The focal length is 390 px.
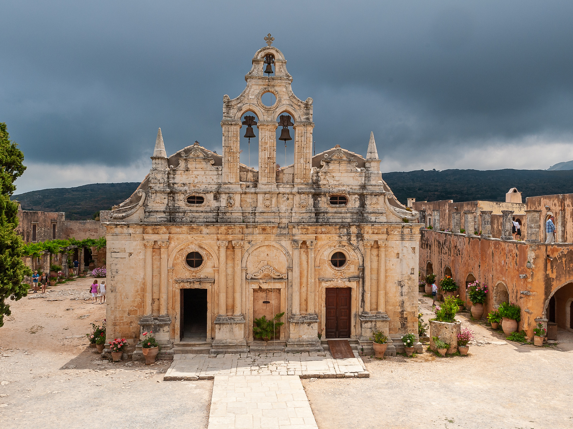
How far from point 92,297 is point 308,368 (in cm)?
2008

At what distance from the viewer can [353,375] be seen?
49.1 ft

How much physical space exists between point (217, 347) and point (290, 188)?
24.9ft

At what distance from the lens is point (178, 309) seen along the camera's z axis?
17214 millimetres

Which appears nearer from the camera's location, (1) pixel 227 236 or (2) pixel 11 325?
(1) pixel 227 236

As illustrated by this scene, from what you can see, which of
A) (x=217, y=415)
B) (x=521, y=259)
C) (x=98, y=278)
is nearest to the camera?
(x=217, y=415)

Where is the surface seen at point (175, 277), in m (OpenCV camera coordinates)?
(-4.88, 2.76, 17.25)

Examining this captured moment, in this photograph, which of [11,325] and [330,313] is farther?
[11,325]

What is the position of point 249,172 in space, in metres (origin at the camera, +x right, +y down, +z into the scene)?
(-1.71, -1.96, 18.03)

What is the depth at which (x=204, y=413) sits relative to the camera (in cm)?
1230

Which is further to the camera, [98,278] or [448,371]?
[98,278]

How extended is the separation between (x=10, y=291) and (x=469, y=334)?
1840 centimetres

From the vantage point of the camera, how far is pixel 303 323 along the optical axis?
1699 cm

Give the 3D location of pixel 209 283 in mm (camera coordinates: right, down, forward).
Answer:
(-3398, 3046, 17280)

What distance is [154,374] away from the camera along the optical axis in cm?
1512

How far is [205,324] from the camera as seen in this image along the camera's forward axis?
65.8ft

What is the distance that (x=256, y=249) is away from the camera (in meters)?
17.4

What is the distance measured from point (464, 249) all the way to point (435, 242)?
17.4 feet

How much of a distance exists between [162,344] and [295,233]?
291 inches

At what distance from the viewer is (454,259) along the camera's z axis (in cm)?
2751

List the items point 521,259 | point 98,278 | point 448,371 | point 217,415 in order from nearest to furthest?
1. point 217,415
2. point 448,371
3. point 521,259
4. point 98,278

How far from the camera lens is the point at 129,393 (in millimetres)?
13532

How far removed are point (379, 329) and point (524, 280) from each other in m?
7.90
